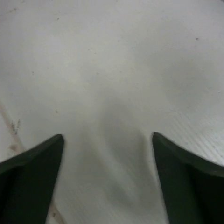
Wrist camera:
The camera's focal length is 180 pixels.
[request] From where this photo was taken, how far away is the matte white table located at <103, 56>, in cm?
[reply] Around 20.2 cm.
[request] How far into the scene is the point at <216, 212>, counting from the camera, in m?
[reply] Around 0.059 m.
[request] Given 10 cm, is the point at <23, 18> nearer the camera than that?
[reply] No.
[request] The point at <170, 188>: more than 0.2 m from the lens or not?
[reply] No.
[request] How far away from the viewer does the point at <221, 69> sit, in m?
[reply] Around 0.176 m.
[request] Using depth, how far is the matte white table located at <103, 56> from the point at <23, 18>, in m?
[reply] Around 0.125 m.
